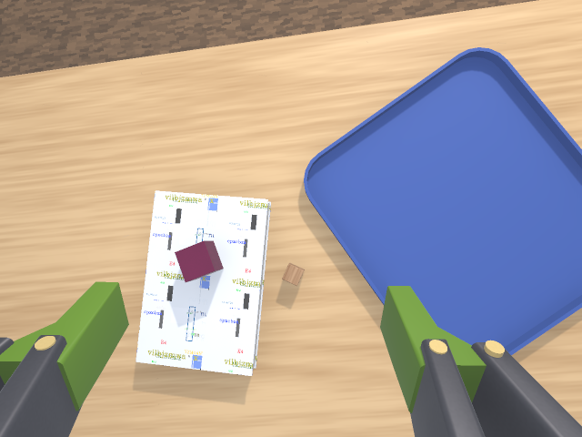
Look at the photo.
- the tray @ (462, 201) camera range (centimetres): 35
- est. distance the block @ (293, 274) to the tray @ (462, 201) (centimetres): 19
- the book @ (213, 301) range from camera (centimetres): 34
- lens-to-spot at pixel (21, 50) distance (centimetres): 119
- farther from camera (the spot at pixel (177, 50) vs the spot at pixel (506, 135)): spot at pixel (177, 50)
